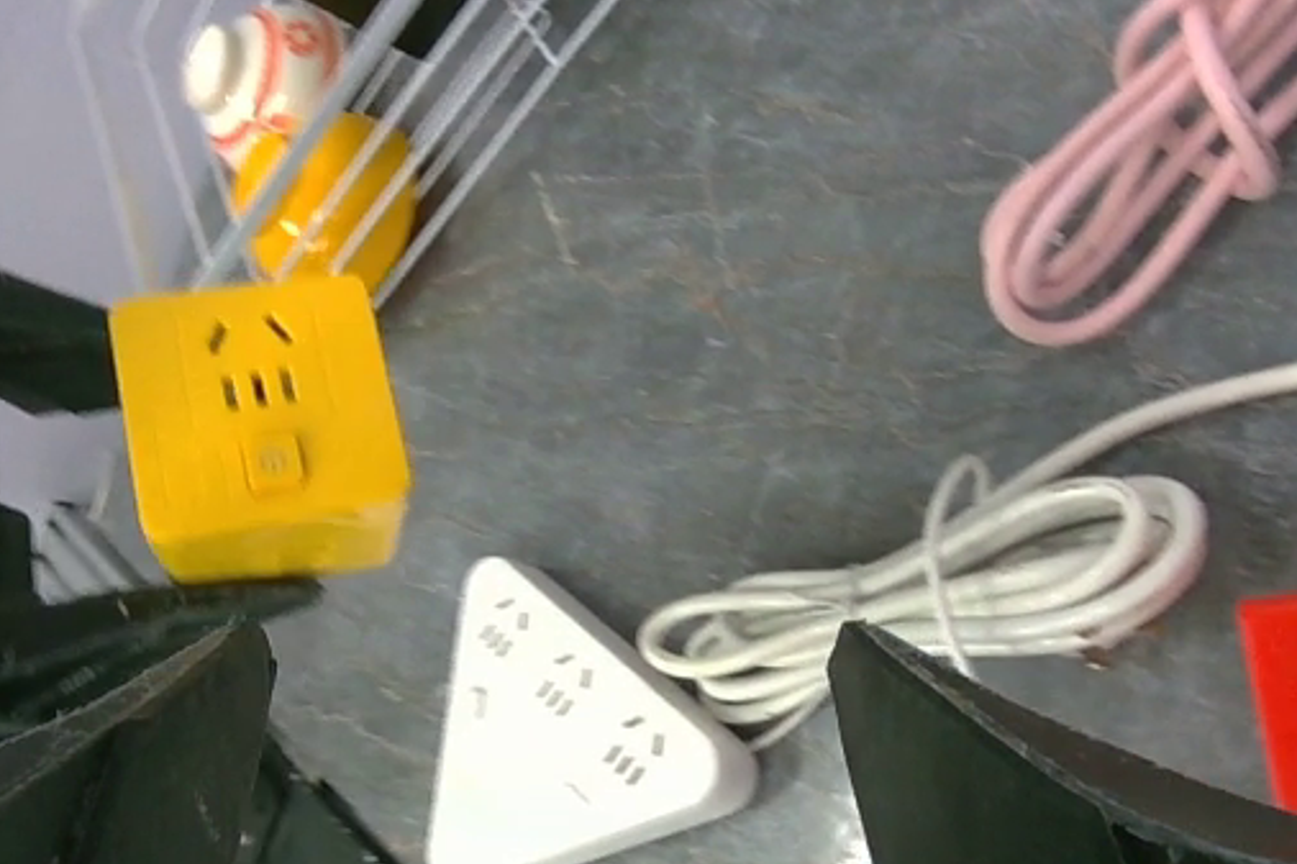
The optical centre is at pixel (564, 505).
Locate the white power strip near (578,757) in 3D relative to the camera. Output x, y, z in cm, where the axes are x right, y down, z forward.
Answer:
(0.5, 9.4, 37.5)
